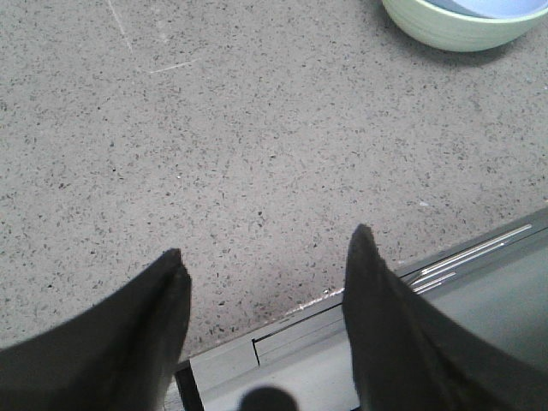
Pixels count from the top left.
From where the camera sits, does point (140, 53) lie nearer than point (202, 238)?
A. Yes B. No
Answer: B. No
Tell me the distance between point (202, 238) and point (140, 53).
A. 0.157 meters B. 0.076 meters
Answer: A. 0.157 meters
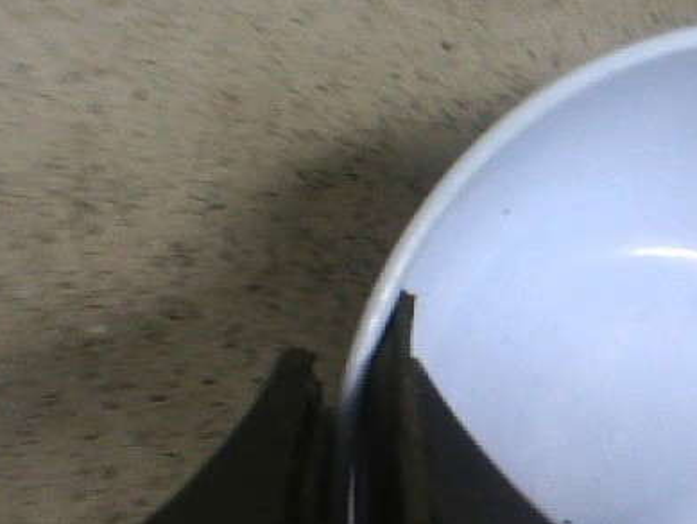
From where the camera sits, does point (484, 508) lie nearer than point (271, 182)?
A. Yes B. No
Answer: A. Yes
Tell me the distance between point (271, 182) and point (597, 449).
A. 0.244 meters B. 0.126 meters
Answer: B. 0.126 meters
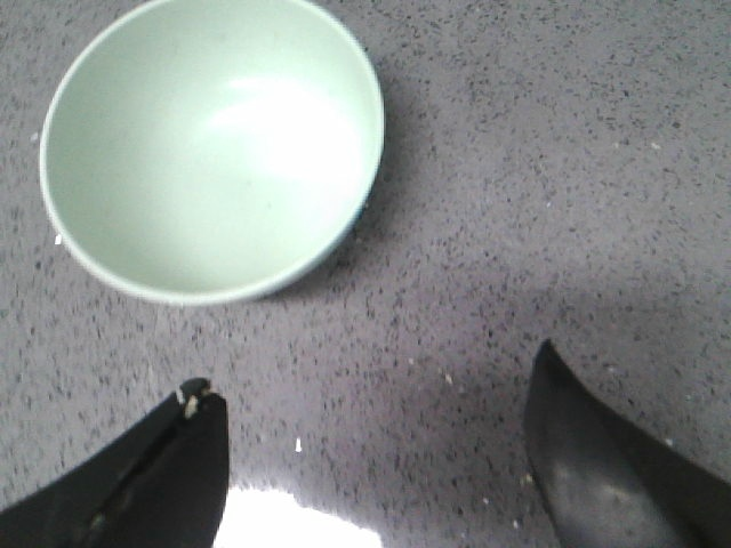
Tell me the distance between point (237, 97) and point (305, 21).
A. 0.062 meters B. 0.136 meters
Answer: A. 0.062 meters
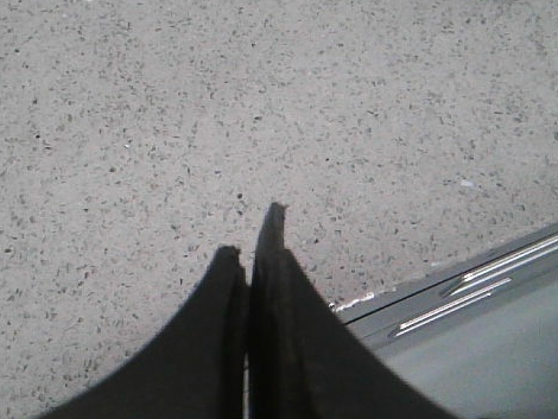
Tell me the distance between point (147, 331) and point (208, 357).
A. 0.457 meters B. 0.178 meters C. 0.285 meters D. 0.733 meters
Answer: B. 0.178 meters
